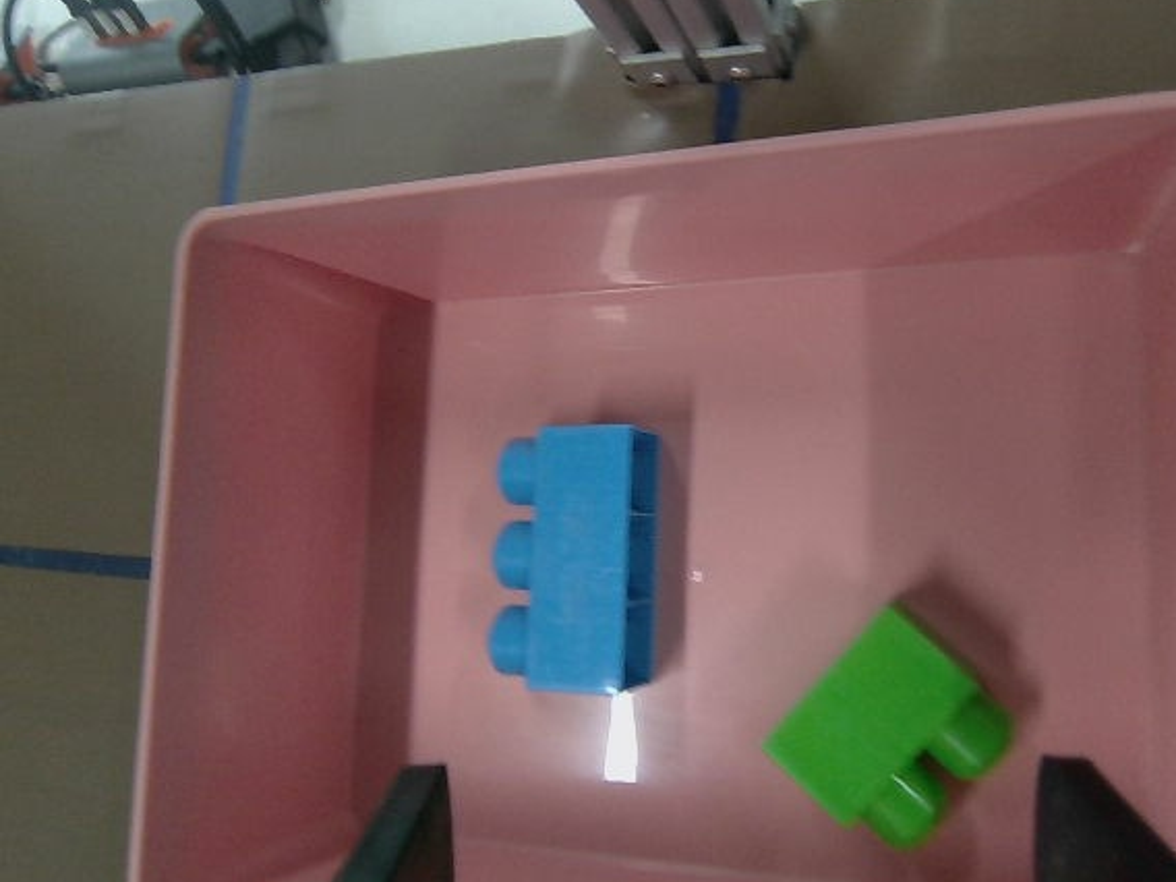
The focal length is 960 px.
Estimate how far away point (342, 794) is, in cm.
39.6
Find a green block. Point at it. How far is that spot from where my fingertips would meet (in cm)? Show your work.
Where the fingertips would meet: pixel (737, 781), depth ≈ 16.0 cm
Green block: pixel (895, 704), depth ≈ 30.7 cm
Ahead = object depth − fingertip depth = 30.7 − 16.0 = 14.7 cm
Right of the fingertips ≈ 6.1 cm
Down from the fingertips ≈ 2.8 cm
Distance = √(ahead² + right² + down²) = √(14.7² + 6.1² + 2.8²) = 16.2 cm
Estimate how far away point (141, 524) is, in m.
0.457
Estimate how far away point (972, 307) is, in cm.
34.3
